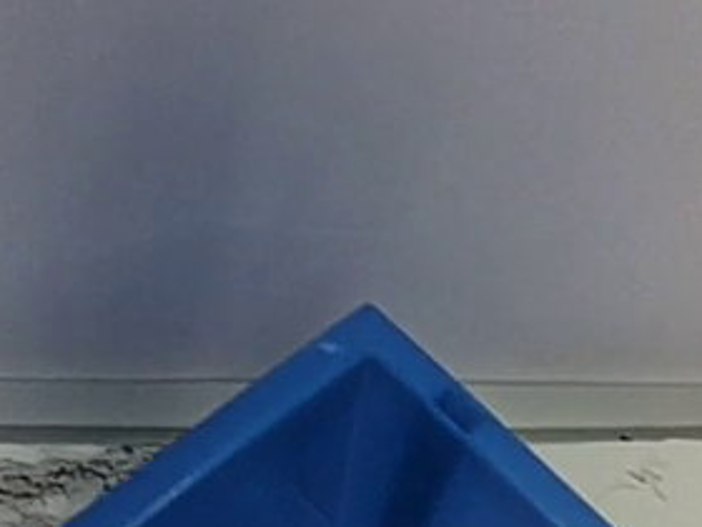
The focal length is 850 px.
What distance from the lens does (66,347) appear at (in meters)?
0.307

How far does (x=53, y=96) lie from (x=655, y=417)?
259mm

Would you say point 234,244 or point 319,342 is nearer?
point 319,342

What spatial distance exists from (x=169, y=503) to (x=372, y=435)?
0.065 metres

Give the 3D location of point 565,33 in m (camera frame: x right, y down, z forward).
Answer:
(0.053, -0.060, 0.207)

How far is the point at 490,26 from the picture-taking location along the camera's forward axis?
0.206 meters

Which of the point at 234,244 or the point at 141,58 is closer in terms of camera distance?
the point at 141,58

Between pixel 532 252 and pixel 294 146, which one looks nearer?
pixel 294 146

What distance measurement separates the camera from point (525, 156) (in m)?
0.242

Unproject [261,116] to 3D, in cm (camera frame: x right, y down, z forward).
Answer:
(-2.4, -4.0, 22.8)

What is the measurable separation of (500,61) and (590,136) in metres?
0.040

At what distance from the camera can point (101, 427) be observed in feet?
1.024

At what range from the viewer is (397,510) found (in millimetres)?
238

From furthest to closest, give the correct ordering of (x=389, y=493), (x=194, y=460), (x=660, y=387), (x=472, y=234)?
(x=660, y=387)
(x=472, y=234)
(x=389, y=493)
(x=194, y=460)

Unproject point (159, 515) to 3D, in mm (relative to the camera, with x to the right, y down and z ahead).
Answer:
(-43, 54, 176)

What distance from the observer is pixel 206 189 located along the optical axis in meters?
0.249

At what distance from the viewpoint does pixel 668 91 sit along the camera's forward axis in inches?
8.71

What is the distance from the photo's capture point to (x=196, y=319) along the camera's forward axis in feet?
0.977

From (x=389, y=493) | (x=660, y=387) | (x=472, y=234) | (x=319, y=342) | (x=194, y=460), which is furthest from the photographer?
(x=660, y=387)

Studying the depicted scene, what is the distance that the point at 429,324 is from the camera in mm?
309

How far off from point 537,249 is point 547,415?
85 mm
